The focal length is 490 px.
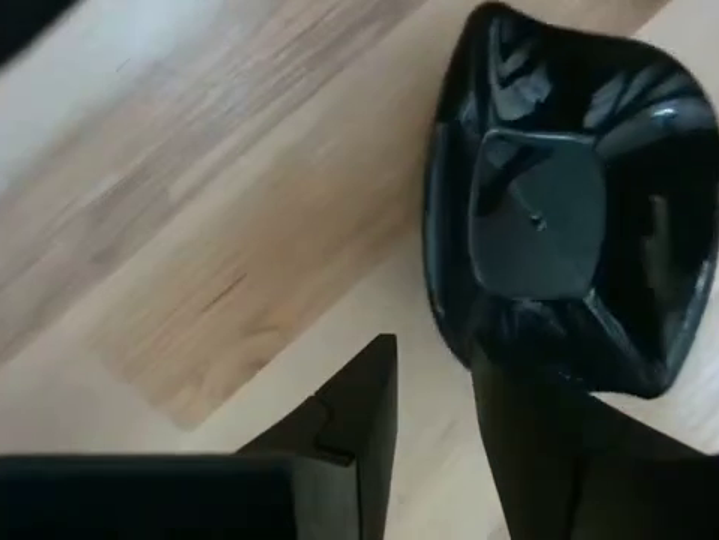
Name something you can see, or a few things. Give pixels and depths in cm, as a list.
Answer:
- black mini plate (571,225): 11.3 cm

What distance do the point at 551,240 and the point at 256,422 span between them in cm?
8.9

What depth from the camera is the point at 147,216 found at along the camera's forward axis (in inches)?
4.60

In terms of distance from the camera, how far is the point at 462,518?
5.91 inches

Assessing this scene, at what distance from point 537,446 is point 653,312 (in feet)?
0.239

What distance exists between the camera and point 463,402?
14.3 centimetres

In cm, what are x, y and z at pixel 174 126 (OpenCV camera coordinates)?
(-4.2, -3.3, 11.5)

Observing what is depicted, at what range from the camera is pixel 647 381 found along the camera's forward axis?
0.121 meters

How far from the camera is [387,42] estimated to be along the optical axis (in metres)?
0.120

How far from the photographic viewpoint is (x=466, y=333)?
0.109 meters

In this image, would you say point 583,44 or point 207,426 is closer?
point 583,44

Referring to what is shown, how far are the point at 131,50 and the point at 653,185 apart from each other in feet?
0.415

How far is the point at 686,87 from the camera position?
10.9cm

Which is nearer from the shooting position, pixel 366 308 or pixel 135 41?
pixel 135 41

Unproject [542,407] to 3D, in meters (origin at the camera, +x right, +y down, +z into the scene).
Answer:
(0.027, 0.020, 0.069)

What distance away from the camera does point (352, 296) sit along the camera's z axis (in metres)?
0.130

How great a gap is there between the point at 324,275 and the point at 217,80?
5.2cm
